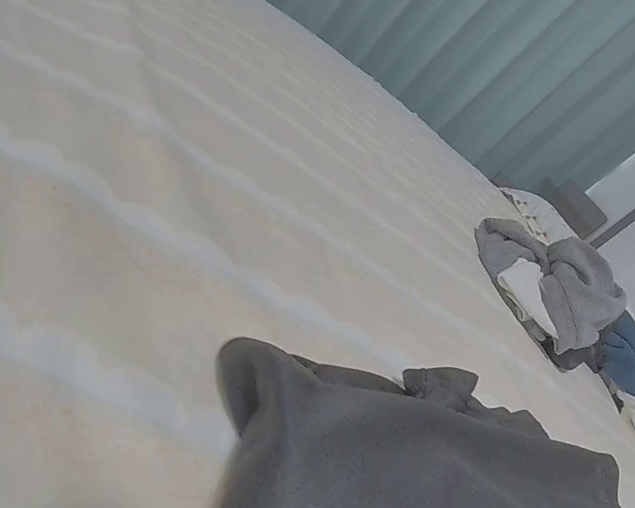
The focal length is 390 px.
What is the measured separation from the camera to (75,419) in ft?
0.301

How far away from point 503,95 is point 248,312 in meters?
1.600

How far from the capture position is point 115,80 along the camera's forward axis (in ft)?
0.770

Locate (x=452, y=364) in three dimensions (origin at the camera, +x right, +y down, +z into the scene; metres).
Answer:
(0.088, 0.069, 0.237)

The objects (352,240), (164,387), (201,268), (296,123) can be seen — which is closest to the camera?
(164,387)

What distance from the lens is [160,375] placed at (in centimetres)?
11.8

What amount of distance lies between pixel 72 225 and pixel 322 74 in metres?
0.616

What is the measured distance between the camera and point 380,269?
26.7 cm

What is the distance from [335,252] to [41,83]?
0.635 feet

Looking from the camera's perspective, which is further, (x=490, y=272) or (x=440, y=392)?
(x=490, y=272)

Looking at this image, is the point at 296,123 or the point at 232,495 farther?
the point at 296,123

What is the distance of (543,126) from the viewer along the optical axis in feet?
4.878

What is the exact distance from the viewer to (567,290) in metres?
0.383

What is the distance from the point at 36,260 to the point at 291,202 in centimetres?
15.8

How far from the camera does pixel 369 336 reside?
20.3 cm

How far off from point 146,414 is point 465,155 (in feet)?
5.547

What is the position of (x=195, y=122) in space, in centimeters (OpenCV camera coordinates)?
(-7.8, -8.7, 25.4)

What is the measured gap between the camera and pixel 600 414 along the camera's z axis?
418mm

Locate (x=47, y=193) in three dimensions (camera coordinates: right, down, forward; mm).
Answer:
(-105, -29, 142)

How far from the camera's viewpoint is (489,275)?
1.457 ft

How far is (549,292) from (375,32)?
124.2cm

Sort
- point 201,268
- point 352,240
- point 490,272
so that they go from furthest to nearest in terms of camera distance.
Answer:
point 490,272
point 352,240
point 201,268

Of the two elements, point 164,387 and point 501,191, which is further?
point 501,191
